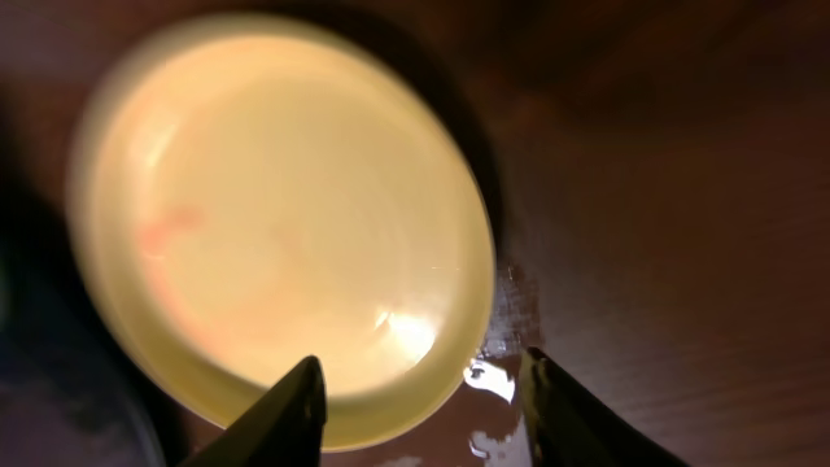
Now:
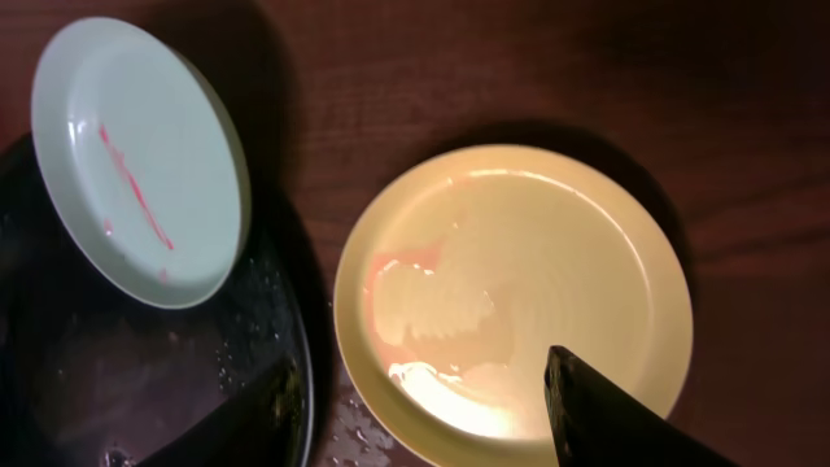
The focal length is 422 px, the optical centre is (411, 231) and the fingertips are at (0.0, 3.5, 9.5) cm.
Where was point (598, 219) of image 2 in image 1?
[339, 93]
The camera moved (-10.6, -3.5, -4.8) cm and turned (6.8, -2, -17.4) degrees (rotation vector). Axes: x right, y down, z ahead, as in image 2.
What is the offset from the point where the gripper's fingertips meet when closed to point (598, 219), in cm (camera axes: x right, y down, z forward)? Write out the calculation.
In image 1: (339, 93)
Lens distortion: small
With the camera's turn undone = (339, 93) rotated by (-6.8, 2, 17.4) degrees = (391, 134)
Parallax in x = 391 - 598 = -207 px
Pixels from centre = 391 - 411 = -20 px
Depth = (focal length * move right - pixels from centre * move ahead) / parallax = (422 * (-10.6) - (-20) * (-4.8)) / (-207) = (-4473.2 - 96) / (-207) = -4569.2 / (-207) = 22.1 cm
Right of the camera = (x - centre x) * depth / focal length = (598 - 411) * 22.1 / 422 = 9.8 cm
Down from the camera = (y - centre y) * depth / focal length = (219 - 231) * 22.1 / 422 = -0.6 cm
Offset = (right, down, depth) - fingertips = (9.8, -0.6, 22.1) - (0.0, 3.5, 9.5) = (9.8, -4.1, 12.6) cm
If I closed now, would that point be between the fingertips? no
